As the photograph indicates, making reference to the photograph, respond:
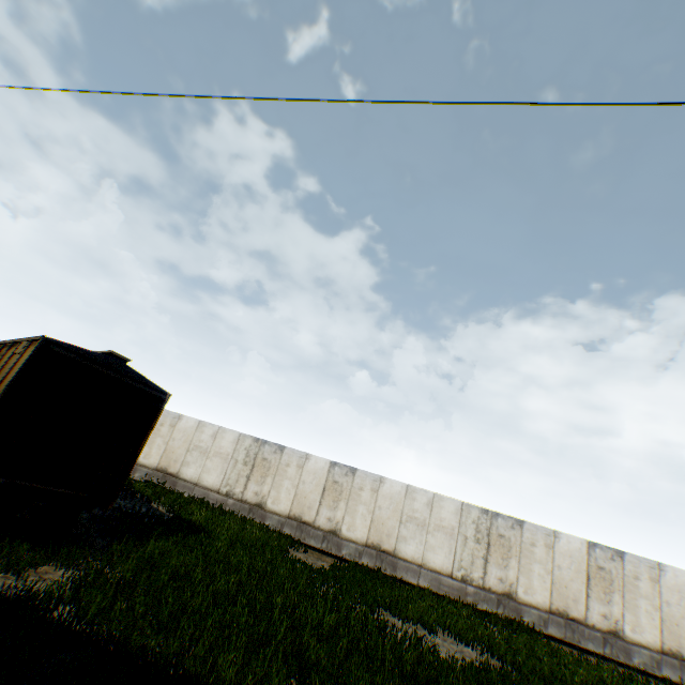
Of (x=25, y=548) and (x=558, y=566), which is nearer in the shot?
(x=25, y=548)

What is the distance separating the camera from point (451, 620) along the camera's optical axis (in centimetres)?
1052

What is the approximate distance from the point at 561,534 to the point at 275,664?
43.6 ft

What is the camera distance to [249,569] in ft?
31.9

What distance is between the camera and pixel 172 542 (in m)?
9.88

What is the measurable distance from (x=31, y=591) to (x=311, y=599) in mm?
6061

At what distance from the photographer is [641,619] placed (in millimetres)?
12742

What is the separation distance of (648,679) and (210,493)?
1706cm

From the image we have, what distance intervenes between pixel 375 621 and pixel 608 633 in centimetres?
1099

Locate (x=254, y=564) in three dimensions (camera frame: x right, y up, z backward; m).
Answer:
(-2.52, -6.34, -9.77)

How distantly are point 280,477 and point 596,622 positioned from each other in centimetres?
1360

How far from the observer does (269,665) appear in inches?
226

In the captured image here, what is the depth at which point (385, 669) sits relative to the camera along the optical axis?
6461 mm

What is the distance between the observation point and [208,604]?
6.88 meters

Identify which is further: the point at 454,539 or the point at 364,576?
the point at 454,539

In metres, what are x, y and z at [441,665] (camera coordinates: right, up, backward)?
(2.25, -7.32, -7.77)

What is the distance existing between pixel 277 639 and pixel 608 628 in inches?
548

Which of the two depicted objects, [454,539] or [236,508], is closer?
[454,539]

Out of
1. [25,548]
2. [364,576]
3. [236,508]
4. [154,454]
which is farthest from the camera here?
[154,454]

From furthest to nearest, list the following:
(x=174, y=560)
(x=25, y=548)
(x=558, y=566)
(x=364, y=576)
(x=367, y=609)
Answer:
1. (x=558, y=566)
2. (x=364, y=576)
3. (x=367, y=609)
4. (x=174, y=560)
5. (x=25, y=548)

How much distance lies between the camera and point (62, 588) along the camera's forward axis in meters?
5.97

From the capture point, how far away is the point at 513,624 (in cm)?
1225

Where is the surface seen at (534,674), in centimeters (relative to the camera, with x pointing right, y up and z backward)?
(471, -815, -840)
